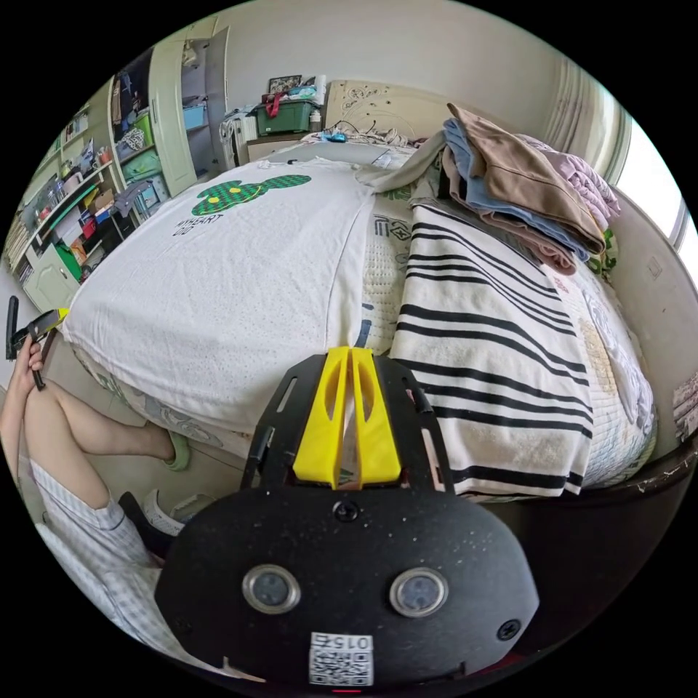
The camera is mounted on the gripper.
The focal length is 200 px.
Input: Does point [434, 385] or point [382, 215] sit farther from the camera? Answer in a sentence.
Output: Comparing point [434, 385] with point [382, 215], the object at greater depth is point [382, 215].
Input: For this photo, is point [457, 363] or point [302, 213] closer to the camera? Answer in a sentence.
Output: When point [457, 363] and point [302, 213] are compared by distance to the camera, the closer is point [457, 363].
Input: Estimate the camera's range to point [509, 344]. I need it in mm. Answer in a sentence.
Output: Relative to the camera, point [509, 344] sits at a depth of 155 mm.
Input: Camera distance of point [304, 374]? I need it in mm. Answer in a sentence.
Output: The distance between the camera and point [304, 374] comes out to 97 mm.
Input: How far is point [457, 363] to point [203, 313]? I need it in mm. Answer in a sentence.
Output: Point [457, 363] and point [203, 313] are 233 mm apart.
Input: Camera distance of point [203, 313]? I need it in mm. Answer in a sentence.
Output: The camera sees point [203, 313] at a depth of 167 mm.
